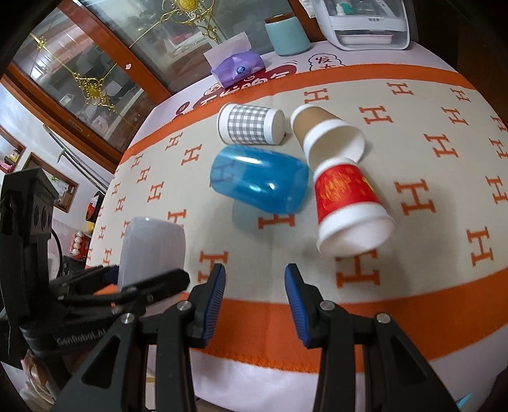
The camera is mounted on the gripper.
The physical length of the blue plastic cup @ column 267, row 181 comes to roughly 11.3 centimeters.
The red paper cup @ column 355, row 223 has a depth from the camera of 12.7 centimeters.
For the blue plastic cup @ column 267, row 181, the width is 6.4 centimeters.
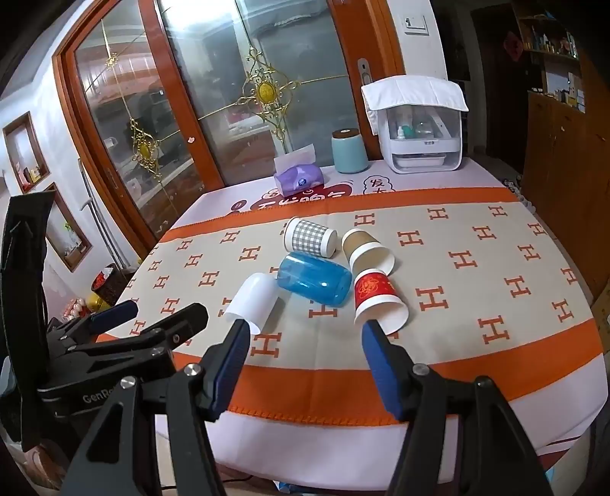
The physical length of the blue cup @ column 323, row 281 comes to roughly 11.4 centimeters.
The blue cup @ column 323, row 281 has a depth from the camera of 33.8 centimeters.
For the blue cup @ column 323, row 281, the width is 6.4 centimeters.
